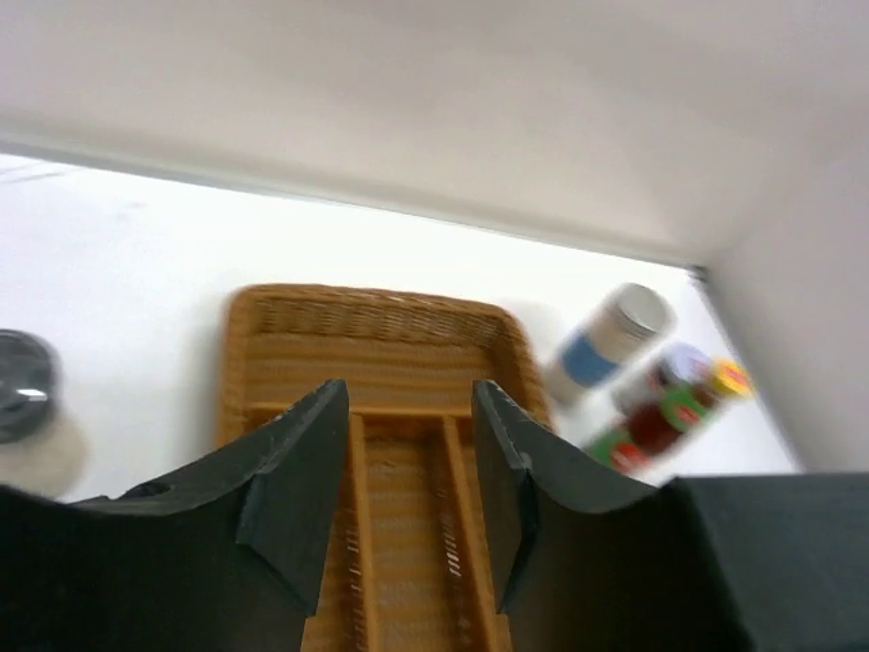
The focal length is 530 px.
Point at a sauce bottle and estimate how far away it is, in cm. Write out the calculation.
Position in the image: (659, 424)
Edge pixels: (658, 402), (682, 436)
Apparent size = √((682 - 658)² + (436 - 402)²) = 42 px
True size ≈ 3.6 cm
Distance = focal length × true size / apparent size = 530 × 3.6 / 42 = 45.4 cm
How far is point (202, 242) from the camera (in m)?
0.554
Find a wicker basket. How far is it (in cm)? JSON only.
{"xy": [405, 577], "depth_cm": 42.1}
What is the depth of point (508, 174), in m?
0.680
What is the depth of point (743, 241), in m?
0.832
